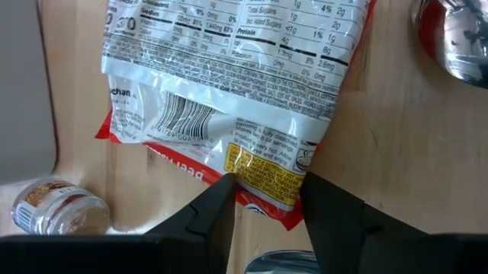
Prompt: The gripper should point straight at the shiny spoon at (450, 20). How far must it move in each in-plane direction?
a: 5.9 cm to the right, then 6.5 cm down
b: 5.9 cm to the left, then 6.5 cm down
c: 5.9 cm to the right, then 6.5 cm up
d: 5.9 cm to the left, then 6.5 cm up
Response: c

